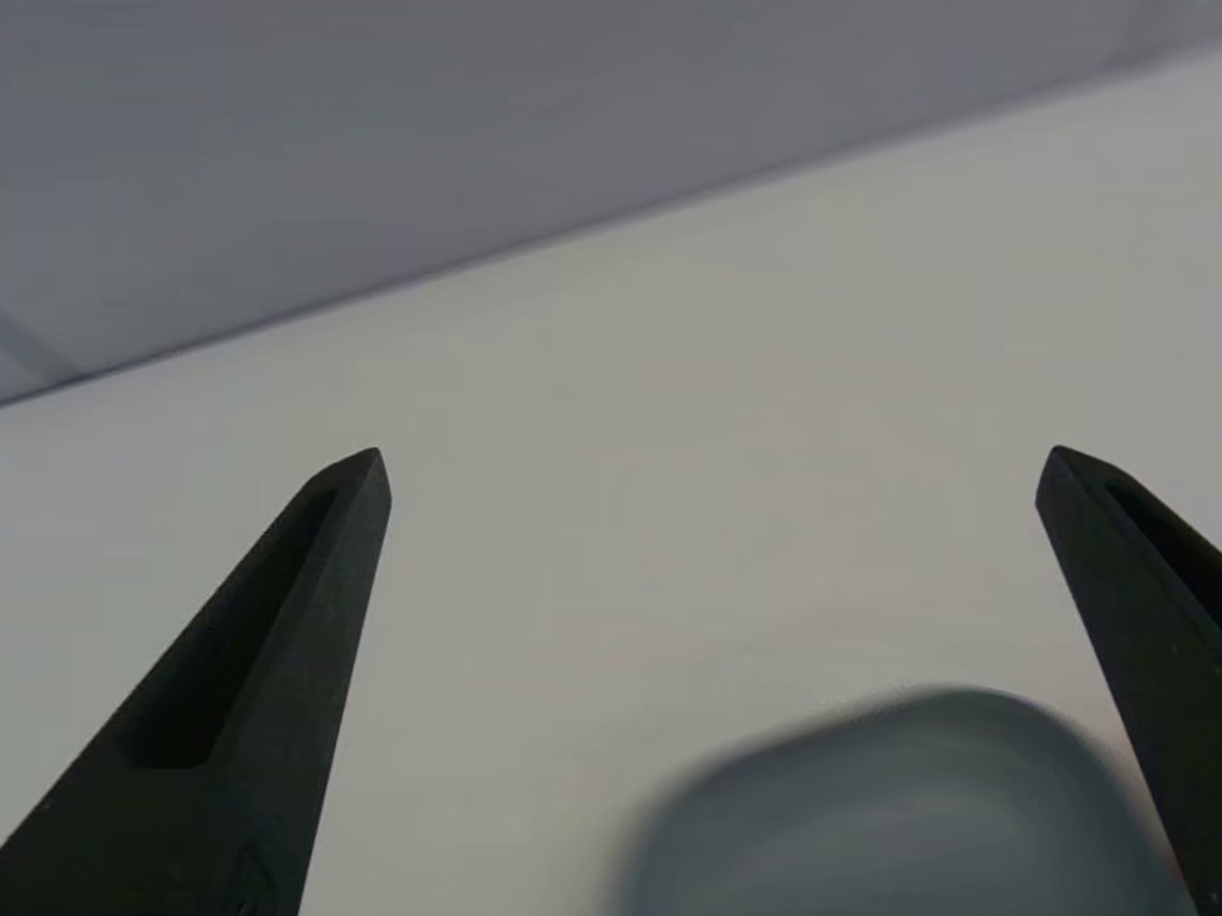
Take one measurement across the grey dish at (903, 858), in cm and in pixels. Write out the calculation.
Physical size ≈ 13.6 cm
Opposite edges: (638, 849), (1150, 842)
Size in pixels = √((1150 - 638)² + (849 - 842)²) = 512 px
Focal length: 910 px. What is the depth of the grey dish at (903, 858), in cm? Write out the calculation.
Distance = focal length × physical size / size in pixels = 910 × 13.6 / 512 = 24.2 cm
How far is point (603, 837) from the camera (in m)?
0.258
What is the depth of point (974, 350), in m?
0.303
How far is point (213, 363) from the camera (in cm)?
33.7
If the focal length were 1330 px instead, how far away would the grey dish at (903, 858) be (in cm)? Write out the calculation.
Distance = focal length × physical size / size in pixels = 1330 × 13.6 / 512 = 35.3 cm
